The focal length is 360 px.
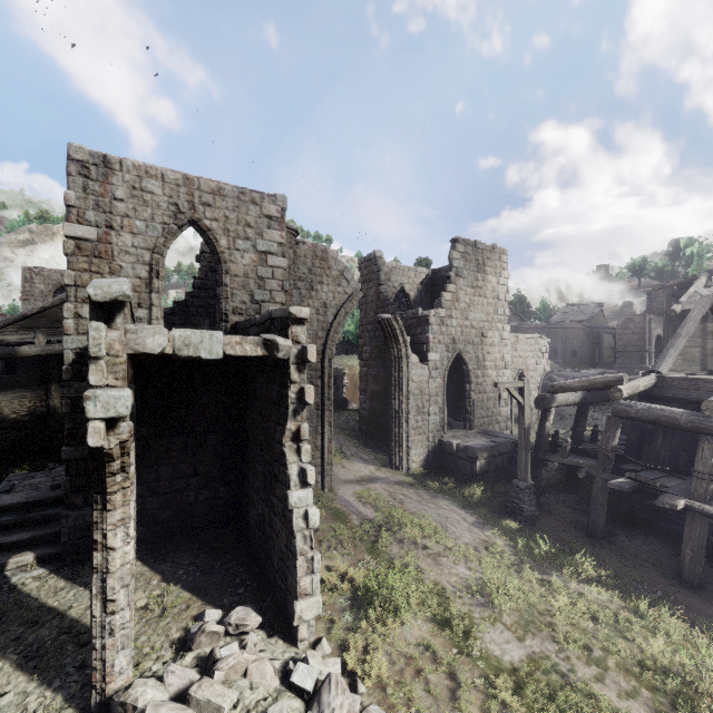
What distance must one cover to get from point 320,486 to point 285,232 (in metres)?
9.36

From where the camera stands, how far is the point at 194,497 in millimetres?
10805

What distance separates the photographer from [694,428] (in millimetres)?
9352

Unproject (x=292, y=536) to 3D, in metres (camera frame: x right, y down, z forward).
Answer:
(-1.28, 3.60, 7.14)

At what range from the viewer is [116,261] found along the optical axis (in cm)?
987

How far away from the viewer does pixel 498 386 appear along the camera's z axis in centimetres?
1183

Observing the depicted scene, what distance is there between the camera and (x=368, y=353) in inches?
813

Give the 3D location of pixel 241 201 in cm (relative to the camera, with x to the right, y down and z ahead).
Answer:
(-376, -507, 1163)

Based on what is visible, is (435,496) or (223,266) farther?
(435,496)

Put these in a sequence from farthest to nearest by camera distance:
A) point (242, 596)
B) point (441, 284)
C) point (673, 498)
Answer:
point (441, 284)
point (673, 498)
point (242, 596)

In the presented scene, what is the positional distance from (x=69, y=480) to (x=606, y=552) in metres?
15.1

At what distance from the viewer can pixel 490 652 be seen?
6965 millimetres

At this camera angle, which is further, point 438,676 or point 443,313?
point 443,313

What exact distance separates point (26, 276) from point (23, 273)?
34 centimetres

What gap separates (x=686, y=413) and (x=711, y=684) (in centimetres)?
592

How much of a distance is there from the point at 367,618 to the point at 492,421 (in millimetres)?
13539

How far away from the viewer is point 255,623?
7.04 m

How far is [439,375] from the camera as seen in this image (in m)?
16.8

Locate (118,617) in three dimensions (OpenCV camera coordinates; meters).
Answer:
(-3.82, 4.20, 5.73)

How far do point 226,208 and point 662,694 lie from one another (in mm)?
15187

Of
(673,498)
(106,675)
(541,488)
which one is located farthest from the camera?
(541,488)

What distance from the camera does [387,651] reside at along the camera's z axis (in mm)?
6926

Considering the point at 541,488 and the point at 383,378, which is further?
the point at 383,378
